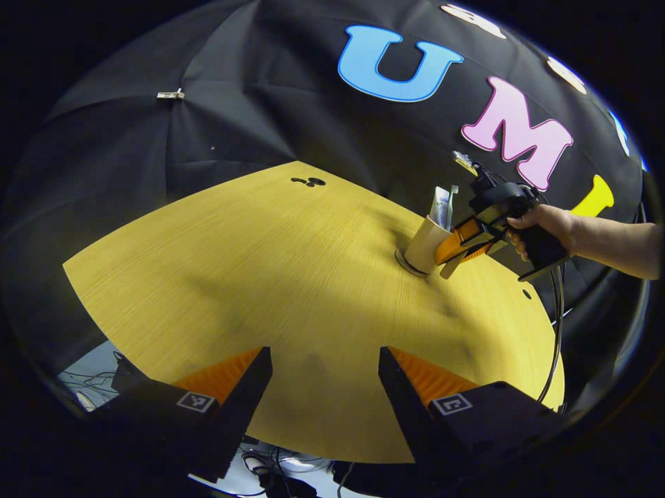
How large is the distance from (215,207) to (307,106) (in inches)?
18.92

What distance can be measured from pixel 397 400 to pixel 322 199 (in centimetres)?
49.8

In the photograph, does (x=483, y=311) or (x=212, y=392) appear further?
(x=483, y=311)

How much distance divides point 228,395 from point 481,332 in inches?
17.18

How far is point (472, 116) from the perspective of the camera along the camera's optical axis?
1.379ft

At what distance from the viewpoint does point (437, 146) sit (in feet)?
1.758

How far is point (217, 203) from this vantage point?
354 mm

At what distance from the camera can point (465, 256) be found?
13.58 inches

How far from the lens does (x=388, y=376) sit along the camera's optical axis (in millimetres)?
119

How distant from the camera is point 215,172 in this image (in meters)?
0.633

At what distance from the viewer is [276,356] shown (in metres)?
0.184

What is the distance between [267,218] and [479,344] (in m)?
0.456

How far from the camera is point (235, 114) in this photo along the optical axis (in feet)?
1.788

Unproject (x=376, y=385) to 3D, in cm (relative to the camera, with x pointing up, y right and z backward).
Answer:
(-16.3, 4.7, -19.0)

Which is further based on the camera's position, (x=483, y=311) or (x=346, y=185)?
(x=346, y=185)

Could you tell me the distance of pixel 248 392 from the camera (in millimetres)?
91

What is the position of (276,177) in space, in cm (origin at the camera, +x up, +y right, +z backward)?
(21.5, -14.6, -54.5)

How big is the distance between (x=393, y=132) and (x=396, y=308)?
1.813ft

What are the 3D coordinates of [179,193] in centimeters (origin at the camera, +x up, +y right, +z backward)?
(22.1, -52.0, -60.8)

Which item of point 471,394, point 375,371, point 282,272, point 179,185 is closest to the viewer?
point 471,394

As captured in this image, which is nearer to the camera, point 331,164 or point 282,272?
point 282,272

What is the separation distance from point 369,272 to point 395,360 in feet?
0.779

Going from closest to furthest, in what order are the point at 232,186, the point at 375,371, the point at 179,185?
the point at 375,371 → the point at 232,186 → the point at 179,185
